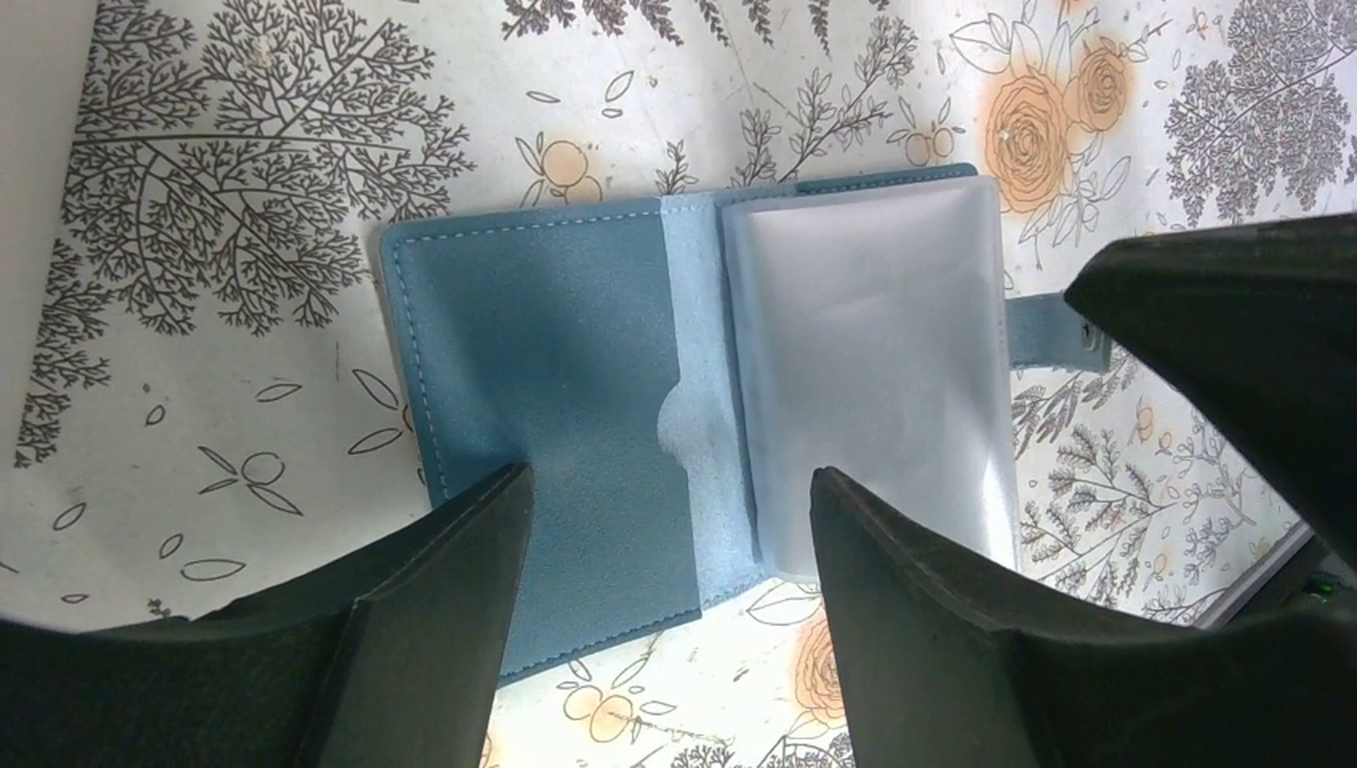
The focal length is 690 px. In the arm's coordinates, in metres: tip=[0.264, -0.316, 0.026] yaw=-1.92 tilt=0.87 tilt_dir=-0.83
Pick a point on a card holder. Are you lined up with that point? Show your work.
Card holder: at (562, 320)
Spot straight below the gripper: (636, 460)
Error right in the picture: about -0.019 m
Error up in the picture: about 0.034 m
Picture right, in the arm's axes = (cos(yaw), sin(yaw)) = (cos(-1.92), sin(-1.92)) = (-0.342, -0.940)
Picture up, in the arm's axes = (-sin(yaw), cos(yaw)) = (0.940, -0.342)
Move = error right * picture right + error up * picture up = -0.019 * (-0.342, -0.940) + 0.034 * (0.940, -0.342) = (0.038, 0.006) m
Target = tip + move = (0.264, -0.316) + (0.038, 0.006) = (0.302, -0.310) m
Length of the move = sqrt(0.038^2 + 0.006^2) = 0.038 m
Lined up (within 0.02 m)? 0.038 >= 0.02, so no
